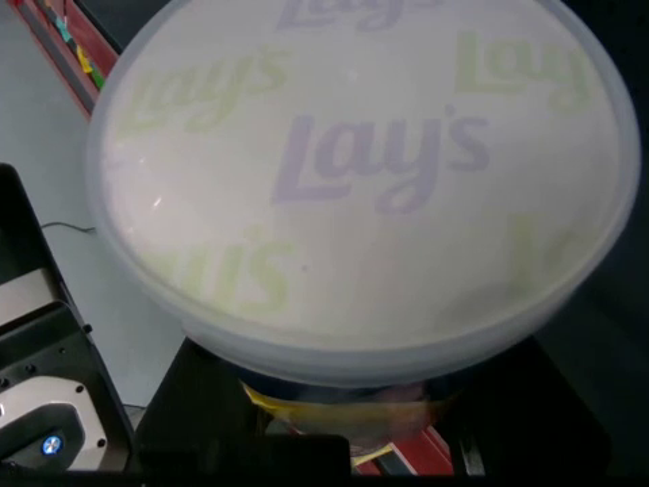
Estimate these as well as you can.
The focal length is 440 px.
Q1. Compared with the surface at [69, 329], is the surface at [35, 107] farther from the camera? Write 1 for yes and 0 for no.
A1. 1

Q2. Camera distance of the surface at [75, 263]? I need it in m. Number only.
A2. 1.36

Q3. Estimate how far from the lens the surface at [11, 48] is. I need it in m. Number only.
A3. 1.83

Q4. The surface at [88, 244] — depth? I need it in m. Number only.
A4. 1.39

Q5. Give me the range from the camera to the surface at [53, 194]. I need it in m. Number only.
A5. 1.45

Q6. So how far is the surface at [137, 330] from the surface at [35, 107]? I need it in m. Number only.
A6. 1.03

